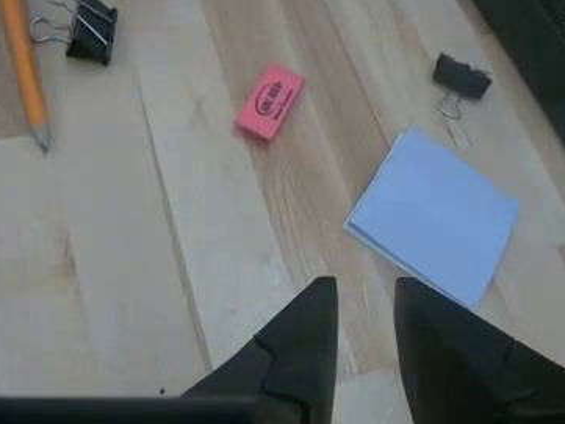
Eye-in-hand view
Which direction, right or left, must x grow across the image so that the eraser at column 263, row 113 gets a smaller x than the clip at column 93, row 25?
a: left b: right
a
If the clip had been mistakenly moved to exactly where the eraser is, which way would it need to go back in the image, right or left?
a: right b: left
b
